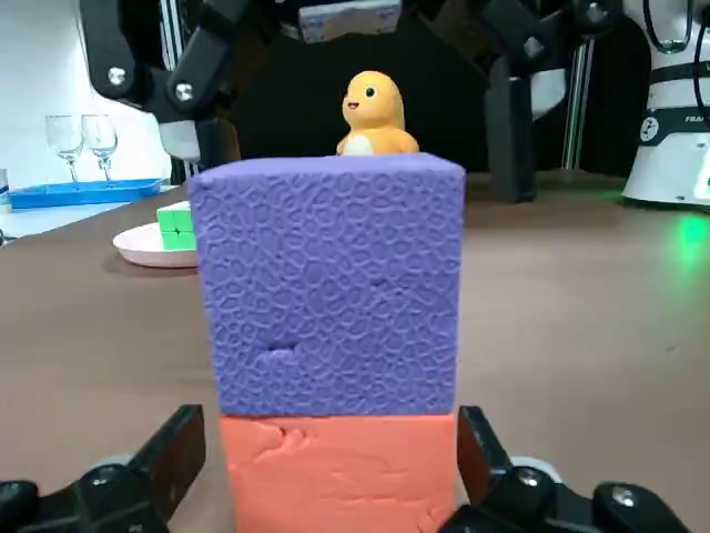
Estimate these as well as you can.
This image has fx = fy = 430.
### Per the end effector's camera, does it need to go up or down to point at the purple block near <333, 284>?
up

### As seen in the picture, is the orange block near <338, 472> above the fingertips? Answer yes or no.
No.

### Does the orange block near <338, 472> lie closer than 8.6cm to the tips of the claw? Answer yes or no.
Yes.

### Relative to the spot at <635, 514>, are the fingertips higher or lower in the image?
Higher.

